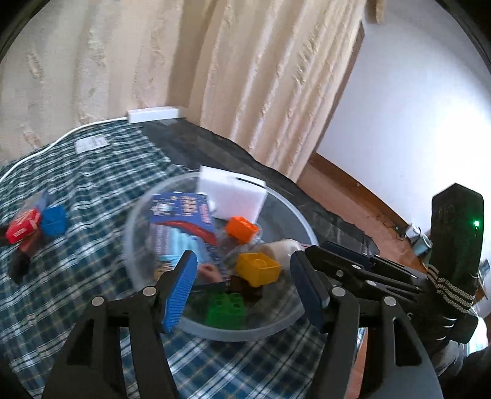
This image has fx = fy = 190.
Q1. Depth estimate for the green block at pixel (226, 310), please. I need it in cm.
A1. From where the picture was taken, the green block at pixel (226, 310) is about 13.9 centimeters away.

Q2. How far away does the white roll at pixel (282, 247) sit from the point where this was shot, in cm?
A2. Relative to the camera, the white roll at pixel (282, 247) sits at a depth of 20.1 centimeters.

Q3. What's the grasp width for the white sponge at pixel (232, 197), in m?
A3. The width of the white sponge at pixel (232, 197) is 0.085 meters.

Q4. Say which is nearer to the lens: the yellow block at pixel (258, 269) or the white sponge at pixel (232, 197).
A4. Between the yellow block at pixel (258, 269) and the white sponge at pixel (232, 197), the lens is nearest to the yellow block.

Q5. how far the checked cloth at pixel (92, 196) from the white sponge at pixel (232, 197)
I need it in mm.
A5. The checked cloth at pixel (92, 196) and the white sponge at pixel (232, 197) are 212 millimeters apart.

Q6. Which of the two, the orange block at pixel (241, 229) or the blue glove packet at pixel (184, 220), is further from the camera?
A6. Of the orange block at pixel (241, 229) and the blue glove packet at pixel (184, 220), the more distant from the viewpoint is the orange block.

